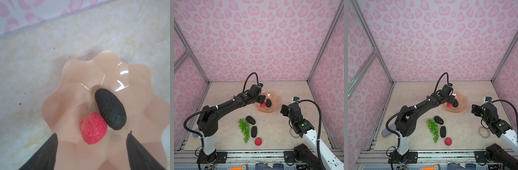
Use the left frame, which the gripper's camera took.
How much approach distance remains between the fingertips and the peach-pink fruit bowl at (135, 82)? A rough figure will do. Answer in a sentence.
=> Ignoring sideways offset, the peach-pink fruit bowl at (135, 82) is ahead of the fingertips along the approach axis by 15 cm.
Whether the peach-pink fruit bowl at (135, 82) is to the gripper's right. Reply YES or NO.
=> YES
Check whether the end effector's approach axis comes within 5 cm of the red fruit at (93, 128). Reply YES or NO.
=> NO
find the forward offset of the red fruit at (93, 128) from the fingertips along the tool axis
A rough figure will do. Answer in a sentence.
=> In the gripper's forward direction, the gap from the tips to the red fruit at (93, 128) measures 6 cm.
